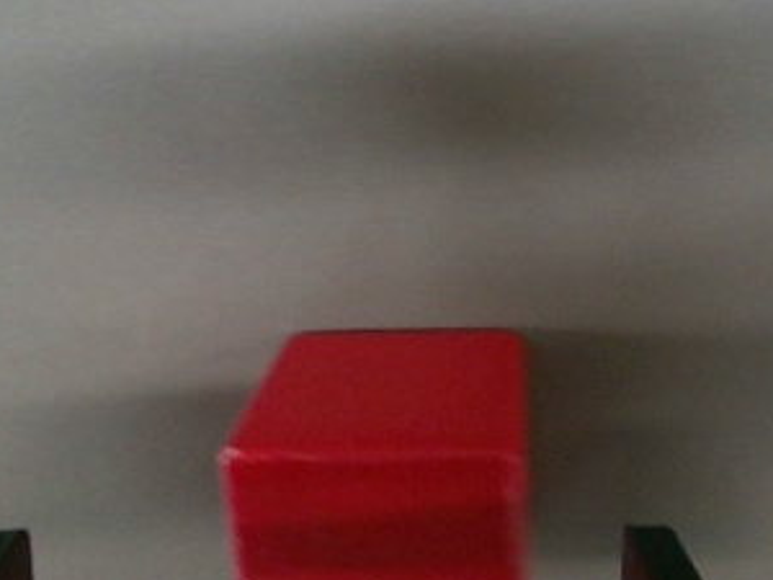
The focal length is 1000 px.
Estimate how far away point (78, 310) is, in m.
0.211
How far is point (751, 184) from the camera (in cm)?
18.8
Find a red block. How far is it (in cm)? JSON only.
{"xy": [374, 457], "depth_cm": 16.0}
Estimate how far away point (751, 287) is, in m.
0.193
